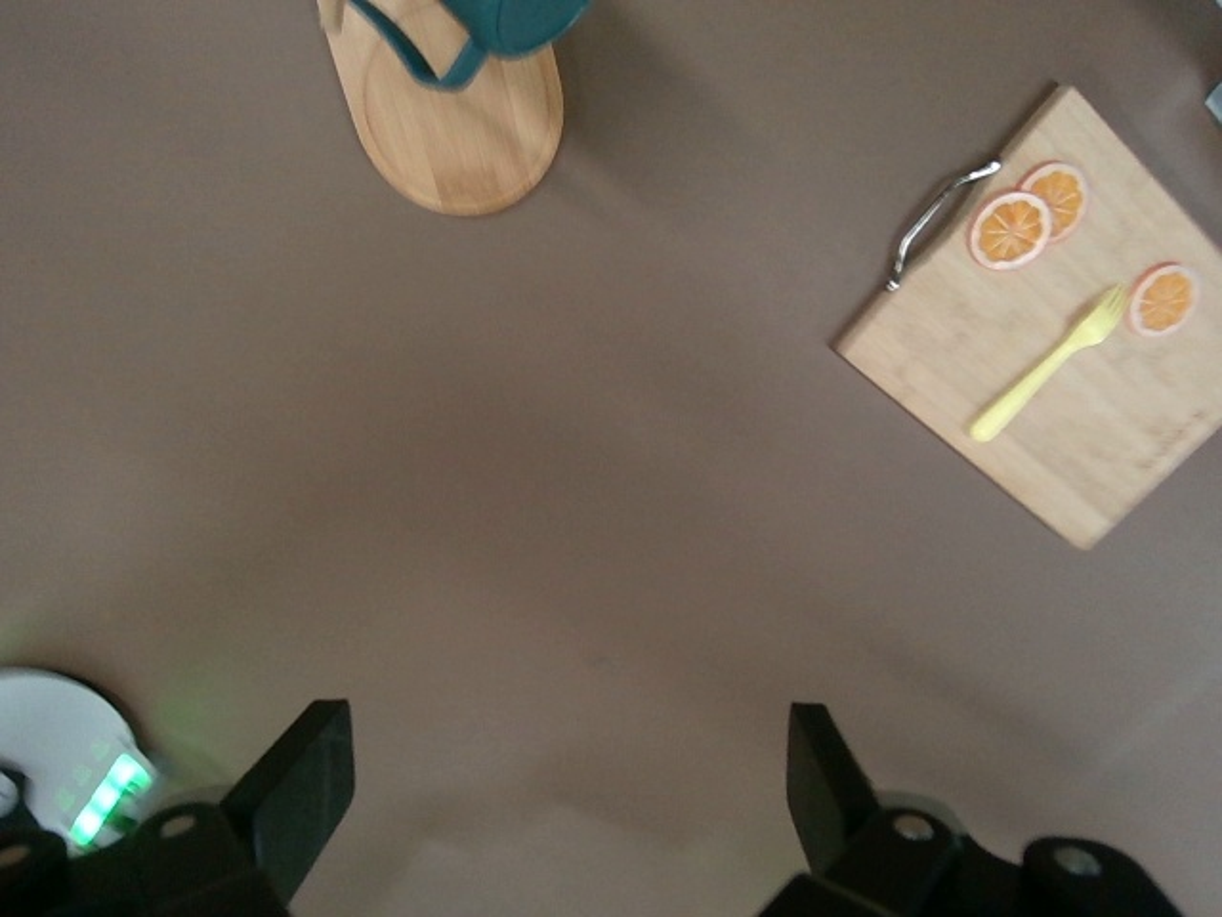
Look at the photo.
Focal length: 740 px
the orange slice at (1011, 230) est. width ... 63 millimetres
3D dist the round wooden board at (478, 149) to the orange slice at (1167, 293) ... 547 millimetres
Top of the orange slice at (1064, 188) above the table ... 19 millimetres
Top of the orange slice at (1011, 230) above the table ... 20 millimetres
